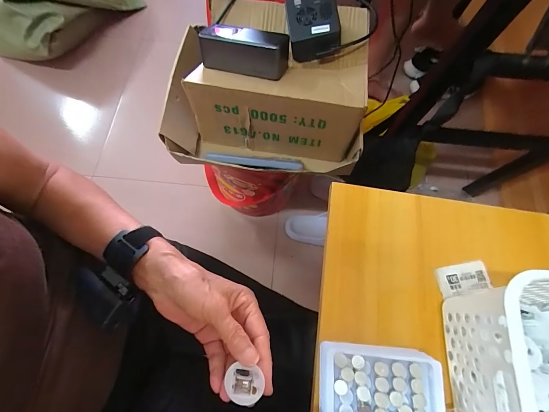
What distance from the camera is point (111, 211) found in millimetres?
292

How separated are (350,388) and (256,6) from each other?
21.30 inches

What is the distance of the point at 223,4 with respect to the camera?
455 mm

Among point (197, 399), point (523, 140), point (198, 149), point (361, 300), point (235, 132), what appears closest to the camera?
point (361, 300)

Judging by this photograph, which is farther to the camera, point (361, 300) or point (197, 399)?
point (197, 399)

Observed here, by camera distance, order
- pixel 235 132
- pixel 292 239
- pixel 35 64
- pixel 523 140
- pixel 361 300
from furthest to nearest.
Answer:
pixel 35 64 > pixel 292 239 > pixel 523 140 > pixel 235 132 > pixel 361 300

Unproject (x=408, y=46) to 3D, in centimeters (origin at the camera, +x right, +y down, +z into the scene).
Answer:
(49.3, -59.2, 103.7)

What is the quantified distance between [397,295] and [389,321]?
28 millimetres

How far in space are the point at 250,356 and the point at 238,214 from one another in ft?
2.162

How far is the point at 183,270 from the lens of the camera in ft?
0.830

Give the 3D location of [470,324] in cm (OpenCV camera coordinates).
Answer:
(16.9, 10.2, 25.1)

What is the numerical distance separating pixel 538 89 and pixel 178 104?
102.0 centimetres

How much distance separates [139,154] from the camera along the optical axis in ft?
3.938

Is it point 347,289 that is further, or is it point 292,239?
point 292,239

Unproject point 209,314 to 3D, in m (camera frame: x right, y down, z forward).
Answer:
(-0.055, 0.091, 0.239)

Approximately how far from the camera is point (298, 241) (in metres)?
0.817

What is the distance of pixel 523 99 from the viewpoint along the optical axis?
87.1 centimetres

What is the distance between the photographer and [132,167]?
1.180m

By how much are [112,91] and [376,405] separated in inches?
48.32

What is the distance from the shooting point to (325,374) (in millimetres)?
257

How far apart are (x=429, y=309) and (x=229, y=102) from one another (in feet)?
1.195

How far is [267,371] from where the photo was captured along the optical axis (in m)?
0.242

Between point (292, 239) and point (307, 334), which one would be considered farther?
point (292, 239)
